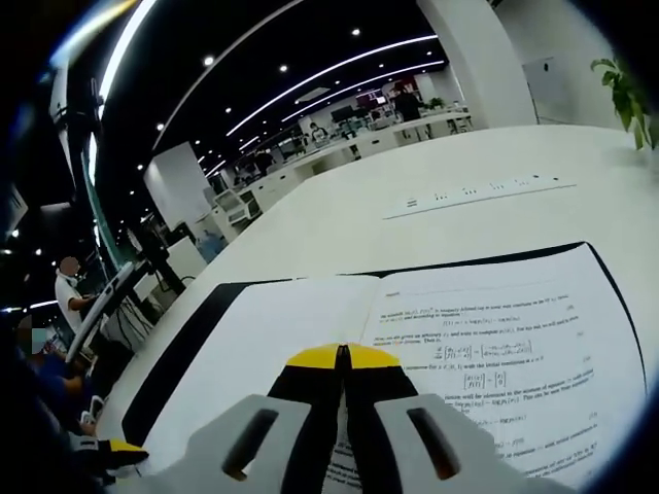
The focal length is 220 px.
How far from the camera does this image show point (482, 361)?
0.081m

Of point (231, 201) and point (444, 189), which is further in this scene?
point (231, 201)

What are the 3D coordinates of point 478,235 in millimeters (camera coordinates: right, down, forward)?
(132, -16, 174)

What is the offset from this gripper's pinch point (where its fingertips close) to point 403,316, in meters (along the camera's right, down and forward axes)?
(0.038, -0.021, 0.006)

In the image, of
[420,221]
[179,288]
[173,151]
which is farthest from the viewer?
[173,151]

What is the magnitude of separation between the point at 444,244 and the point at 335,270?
0.113 meters

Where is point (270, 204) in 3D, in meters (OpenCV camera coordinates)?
(-0.837, -0.599, 2.553)

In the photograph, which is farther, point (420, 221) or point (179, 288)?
point (179, 288)

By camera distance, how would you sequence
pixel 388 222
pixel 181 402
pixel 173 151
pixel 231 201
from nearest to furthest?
pixel 181 402
pixel 388 222
pixel 231 201
pixel 173 151

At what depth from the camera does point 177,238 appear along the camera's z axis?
347.3 centimetres

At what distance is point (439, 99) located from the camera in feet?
12.201

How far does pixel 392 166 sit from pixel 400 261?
41.1cm

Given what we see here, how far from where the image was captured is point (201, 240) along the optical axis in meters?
3.282

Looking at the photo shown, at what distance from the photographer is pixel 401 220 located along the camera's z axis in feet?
0.847

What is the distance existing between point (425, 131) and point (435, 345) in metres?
4.635

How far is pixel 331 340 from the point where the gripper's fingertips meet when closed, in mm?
18

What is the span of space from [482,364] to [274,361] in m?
0.138

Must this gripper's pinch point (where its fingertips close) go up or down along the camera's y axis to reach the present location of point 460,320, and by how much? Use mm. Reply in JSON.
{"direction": "up", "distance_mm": 22}

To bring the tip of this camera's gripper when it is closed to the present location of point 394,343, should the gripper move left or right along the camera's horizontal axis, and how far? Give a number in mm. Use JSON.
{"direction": "right", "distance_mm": 29}

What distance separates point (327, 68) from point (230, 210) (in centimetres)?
369.0

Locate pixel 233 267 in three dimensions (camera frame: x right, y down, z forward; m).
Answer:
(-0.200, 0.027, 0.380)

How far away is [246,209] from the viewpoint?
276.8 centimetres

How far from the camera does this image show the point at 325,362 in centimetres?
9.1

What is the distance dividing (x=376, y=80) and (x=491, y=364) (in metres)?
6.891

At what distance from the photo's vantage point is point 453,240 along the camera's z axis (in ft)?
0.604

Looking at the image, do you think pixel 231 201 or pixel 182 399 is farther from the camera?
pixel 231 201

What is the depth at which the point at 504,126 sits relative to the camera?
1524 mm
